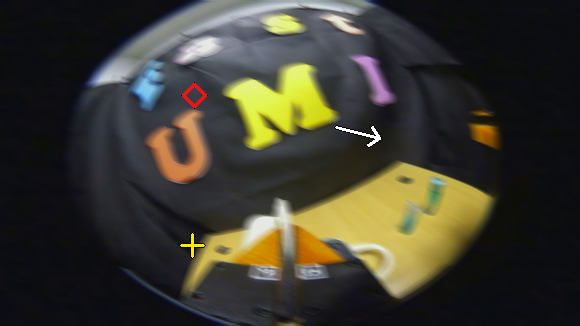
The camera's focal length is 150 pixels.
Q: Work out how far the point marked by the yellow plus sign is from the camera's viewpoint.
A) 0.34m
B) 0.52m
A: B) 0.52m
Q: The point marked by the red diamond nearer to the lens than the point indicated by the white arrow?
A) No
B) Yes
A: B) Yes
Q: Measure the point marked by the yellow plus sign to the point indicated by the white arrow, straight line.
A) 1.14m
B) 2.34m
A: A) 1.14m
